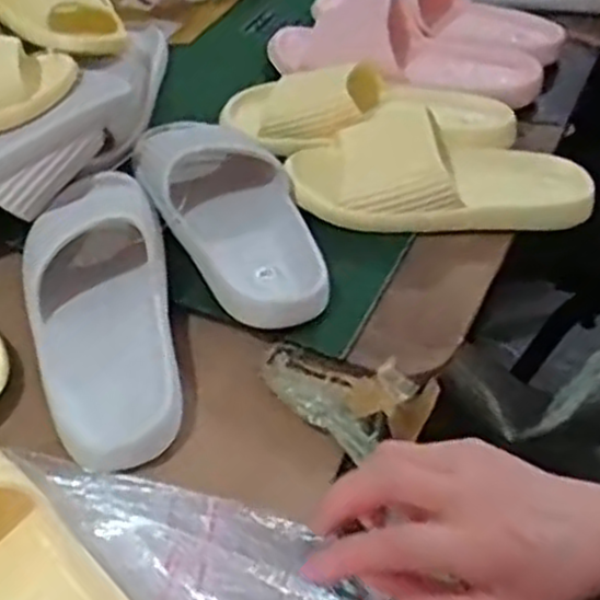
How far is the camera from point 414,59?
86.4 centimetres

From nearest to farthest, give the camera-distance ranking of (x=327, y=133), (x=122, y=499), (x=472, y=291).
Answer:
(x=122, y=499), (x=472, y=291), (x=327, y=133)

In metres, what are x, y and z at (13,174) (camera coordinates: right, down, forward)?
(-0.224, -0.098, 0.648)

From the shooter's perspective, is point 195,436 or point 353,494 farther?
point 195,436

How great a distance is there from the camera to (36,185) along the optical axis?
65.7 centimetres

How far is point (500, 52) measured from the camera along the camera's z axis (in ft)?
2.82

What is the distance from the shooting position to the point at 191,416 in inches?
22.46

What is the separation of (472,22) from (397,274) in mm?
380

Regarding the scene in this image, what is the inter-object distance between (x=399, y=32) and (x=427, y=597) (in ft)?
1.98

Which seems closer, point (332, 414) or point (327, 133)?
point (332, 414)

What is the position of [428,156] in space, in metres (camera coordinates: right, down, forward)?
(0.098, -0.111, 0.672)

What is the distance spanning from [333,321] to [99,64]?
13.25 inches

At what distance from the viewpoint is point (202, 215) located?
2.182 feet

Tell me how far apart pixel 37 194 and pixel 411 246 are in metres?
0.29

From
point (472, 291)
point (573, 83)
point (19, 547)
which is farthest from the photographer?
point (573, 83)

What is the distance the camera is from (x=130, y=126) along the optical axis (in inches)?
29.00

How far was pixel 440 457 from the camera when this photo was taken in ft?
1.37

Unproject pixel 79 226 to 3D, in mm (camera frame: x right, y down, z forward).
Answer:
(-160, -54, 605)

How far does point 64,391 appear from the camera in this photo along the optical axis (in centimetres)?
54.9

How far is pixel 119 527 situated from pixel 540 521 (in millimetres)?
232

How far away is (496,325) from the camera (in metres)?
1.48

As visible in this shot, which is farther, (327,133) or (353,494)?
(327,133)

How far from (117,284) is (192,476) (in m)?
0.14
